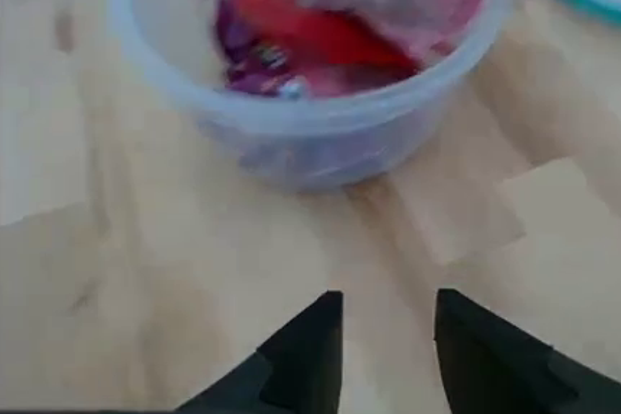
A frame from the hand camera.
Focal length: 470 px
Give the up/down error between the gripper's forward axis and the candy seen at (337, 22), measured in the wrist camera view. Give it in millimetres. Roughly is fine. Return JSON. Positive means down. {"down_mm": -69}
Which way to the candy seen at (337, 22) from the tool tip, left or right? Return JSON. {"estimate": "left"}
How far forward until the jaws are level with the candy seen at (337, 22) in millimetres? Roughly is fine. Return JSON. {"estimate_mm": 116}
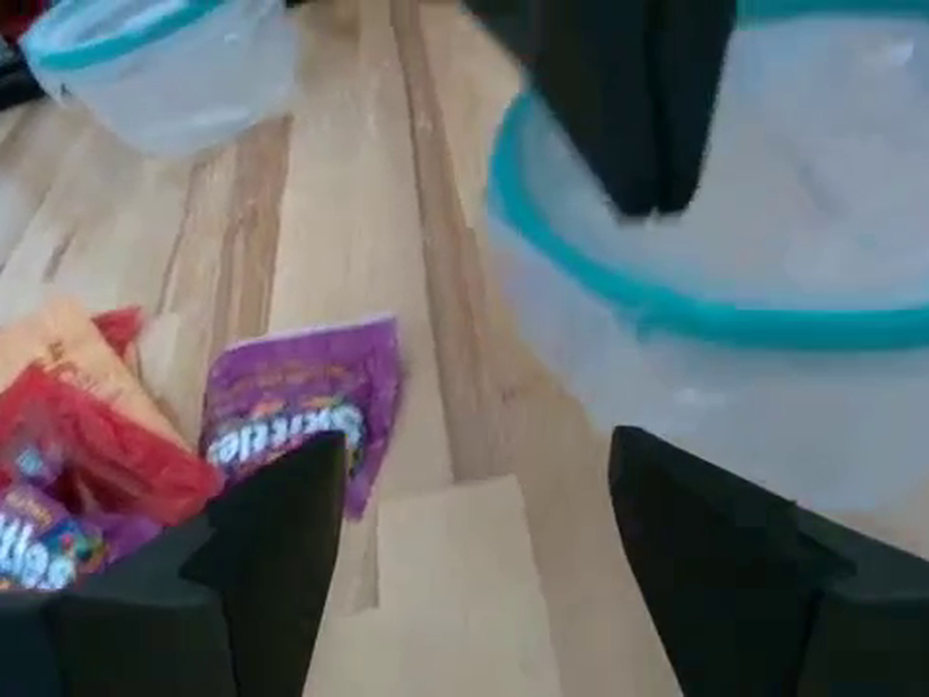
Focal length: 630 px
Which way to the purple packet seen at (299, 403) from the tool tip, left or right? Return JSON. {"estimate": "left"}
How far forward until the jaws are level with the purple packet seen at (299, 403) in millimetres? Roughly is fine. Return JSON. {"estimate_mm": 91}
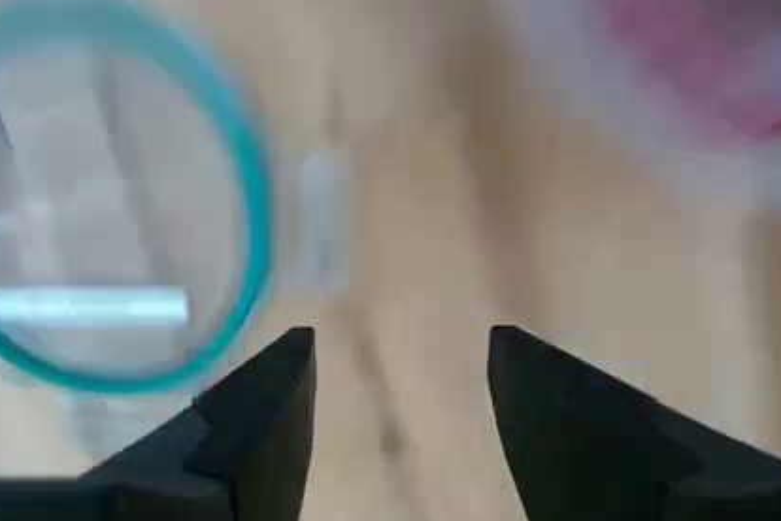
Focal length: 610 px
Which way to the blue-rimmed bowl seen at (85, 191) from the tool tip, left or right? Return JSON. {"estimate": "left"}
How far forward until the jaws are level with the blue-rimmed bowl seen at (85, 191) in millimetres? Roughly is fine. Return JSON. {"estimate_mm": 152}
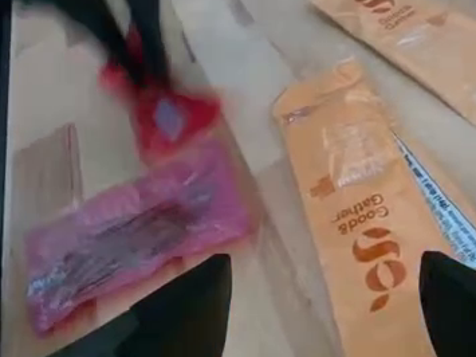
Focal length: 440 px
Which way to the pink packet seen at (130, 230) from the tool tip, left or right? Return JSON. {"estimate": "left"}
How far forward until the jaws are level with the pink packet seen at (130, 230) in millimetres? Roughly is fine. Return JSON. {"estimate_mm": 97}
